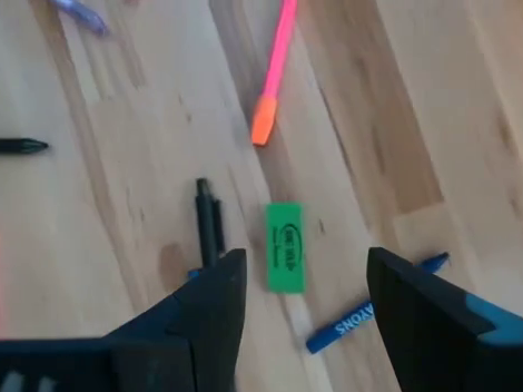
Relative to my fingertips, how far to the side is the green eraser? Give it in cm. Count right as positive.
-0.7
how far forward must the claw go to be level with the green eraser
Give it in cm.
7.7
